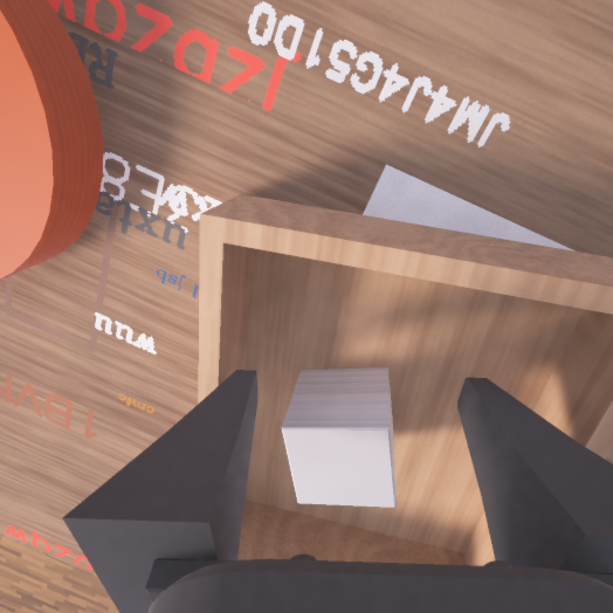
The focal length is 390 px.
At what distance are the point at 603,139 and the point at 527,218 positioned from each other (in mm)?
28

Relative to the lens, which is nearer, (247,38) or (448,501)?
(247,38)

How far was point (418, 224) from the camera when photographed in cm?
13.1

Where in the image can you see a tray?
(420,356)

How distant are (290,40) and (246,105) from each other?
0.02m

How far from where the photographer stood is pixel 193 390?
0.18 metres

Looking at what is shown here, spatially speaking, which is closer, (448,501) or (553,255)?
(553,255)

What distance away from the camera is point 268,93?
0.12 meters

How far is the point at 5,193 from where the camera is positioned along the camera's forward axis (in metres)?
0.13

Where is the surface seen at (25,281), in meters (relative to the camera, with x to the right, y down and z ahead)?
(-0.121, -0.011, 0.171)

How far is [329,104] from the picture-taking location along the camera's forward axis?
12.1 cm

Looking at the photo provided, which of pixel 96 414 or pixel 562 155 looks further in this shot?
pixel 96 414

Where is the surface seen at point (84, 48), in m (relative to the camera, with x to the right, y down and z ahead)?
(-0.071, -0.083, 0.127)

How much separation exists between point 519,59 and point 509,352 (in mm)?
93

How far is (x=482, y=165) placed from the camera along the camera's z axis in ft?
0.40

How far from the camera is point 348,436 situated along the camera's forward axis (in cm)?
12.6

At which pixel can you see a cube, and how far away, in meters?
(342,438), 0.126 meters

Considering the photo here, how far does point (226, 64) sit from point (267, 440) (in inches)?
5.83

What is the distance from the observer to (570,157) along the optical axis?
0.12 meters
